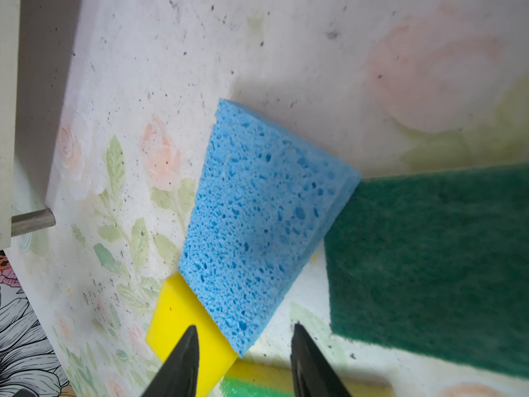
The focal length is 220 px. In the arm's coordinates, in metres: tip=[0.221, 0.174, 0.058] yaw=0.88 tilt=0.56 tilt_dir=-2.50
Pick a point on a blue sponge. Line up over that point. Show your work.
Blue sponge: at (276, 189)
Spot straight below the gripper: (269, 300)
Gap right in the picture: about -0.001 m
Gap up in the picture: about 0.053 m
Picture right, in the arm's axes = (cos(yaw), sin(yaw)) = (cos(0.88), sin(0.88)) = (0.637, 0.771)
Picture up, in the arm's axes = (-sin(yaw), cos(yaw)) = (-0.771, 0.637)
Move = gap right * picture right + gap up * picture up = -0.001 * (0.637, 0.771) + 0.053 * (-0.771, 0.637) = (-0.041, 0.033) m
Goal = tip + move = (0.221, 0.174) + (-0.041, 0.033) = (0.180, 0.207) m
Length of the move = sqrt((-0.041)^2 + 0.033^2) = 0.053 m
Lined up already (within 0.02 m)? 0.053 >= 0.02, so no
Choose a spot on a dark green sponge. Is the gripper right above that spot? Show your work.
Dark green sponge: at (448, 247)
Spot straight below the gripper: (269, 300)
Gap right in the picture: about 0.063 m
Gap up in the picture: about 0.042 m
Picture right, in the arm's axes = (cos(yaw), sin(yaw)) = (cos(0.88), sin(0.88)) = (0.637, 0.771)
Picture up, in the arm's axes = (-sin(yaw), cos(yaw)) = (-0.771, 0.637)
Move = gap right * picture right + gap up * picture up = 0.063 * (0.637, 0.771) + 0.042 * (-0.771, 0.637) = (0.008, 0.075) m
Goal = tip + move = (0.221, 0.174) + (0.008, 0.075) = (0.229, 0.249) m
Length of the move = sqrt(0.008^2 + 0.075^2) = 0.075 m
Lined up (within 0.02 m)? 0.075 >= 0.02, so no
